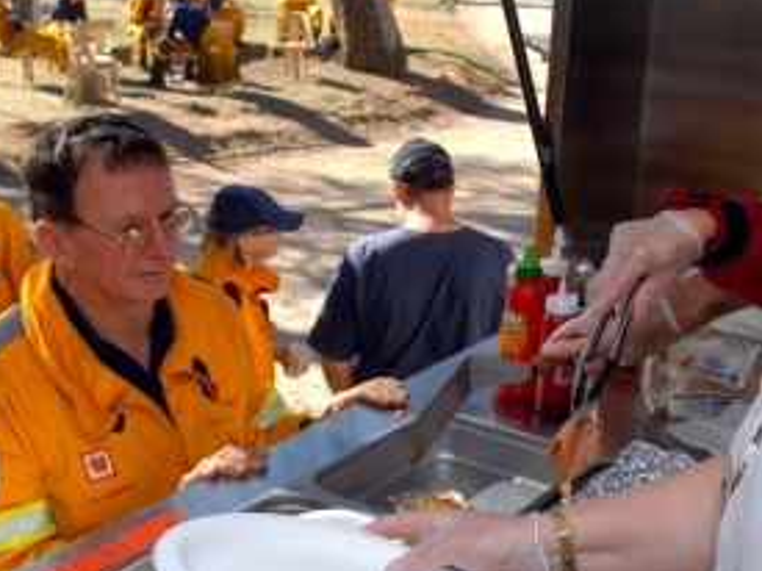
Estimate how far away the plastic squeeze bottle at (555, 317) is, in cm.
258.8
